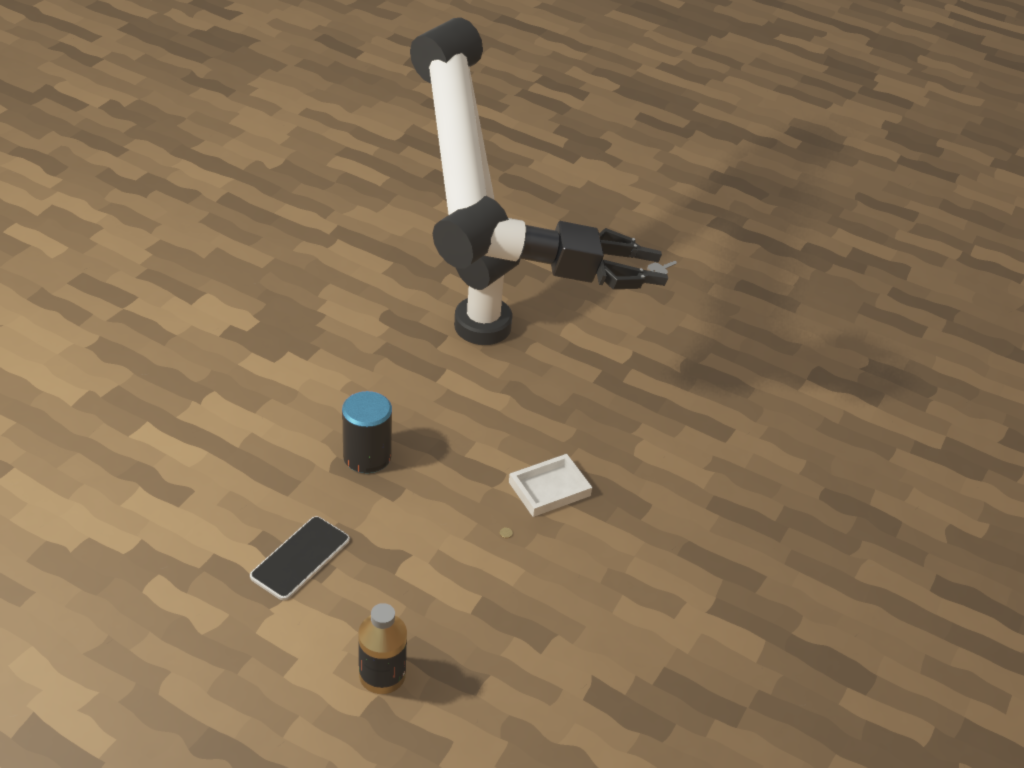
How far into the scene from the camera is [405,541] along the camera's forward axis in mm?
1933

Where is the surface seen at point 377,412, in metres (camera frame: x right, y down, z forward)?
(-0.199, 0.042, 1.965)

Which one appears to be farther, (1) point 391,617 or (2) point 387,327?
(2) point 387,327

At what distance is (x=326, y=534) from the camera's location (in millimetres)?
1921

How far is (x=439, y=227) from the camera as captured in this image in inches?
72.40

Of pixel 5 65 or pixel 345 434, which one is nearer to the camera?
pixel 345 434

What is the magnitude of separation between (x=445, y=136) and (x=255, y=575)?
678 millimetres

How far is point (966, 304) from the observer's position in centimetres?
243.2

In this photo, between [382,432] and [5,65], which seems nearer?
[382,432]

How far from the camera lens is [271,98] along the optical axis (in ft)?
9.063

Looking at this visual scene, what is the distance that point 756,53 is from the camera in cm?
304.8

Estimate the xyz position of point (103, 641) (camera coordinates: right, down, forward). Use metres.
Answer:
(-0.545, 0.343, 1.772)

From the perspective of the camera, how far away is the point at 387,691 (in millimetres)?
1742

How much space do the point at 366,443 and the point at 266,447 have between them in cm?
17.9

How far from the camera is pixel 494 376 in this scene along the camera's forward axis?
7.220 ft

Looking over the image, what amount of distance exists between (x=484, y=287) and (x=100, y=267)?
2.292 ft

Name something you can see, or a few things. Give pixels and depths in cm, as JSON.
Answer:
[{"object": "tray", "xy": [550, 485], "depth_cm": 202.9}, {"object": "phone", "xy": [299, 558], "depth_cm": 188.6}]

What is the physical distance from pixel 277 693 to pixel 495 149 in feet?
4.343
